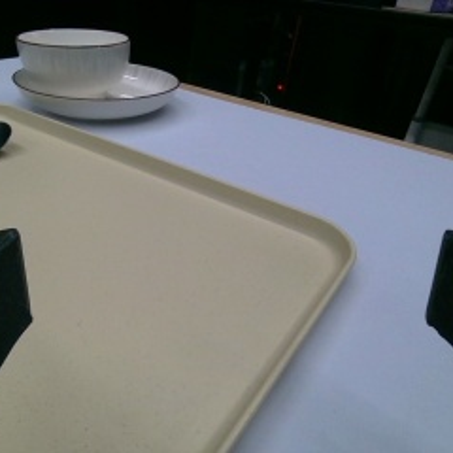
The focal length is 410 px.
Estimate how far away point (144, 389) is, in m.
0.162
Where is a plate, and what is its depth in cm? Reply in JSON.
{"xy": [144, 83], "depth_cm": 47.3}
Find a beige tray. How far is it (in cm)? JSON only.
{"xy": [185, 274], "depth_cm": 21.9}
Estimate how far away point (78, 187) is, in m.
0.289
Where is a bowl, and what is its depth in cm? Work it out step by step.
Pixel: (74, 59)
Edge pixels: (21, 62), (127, 62)
Size in the image = 127 − 21 = 106 px
True size ≈ 10.3 cm
Depth = focal length × true size / size in the image = 410 × 10.3 / 106 = 39.8 cm
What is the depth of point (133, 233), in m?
0.248
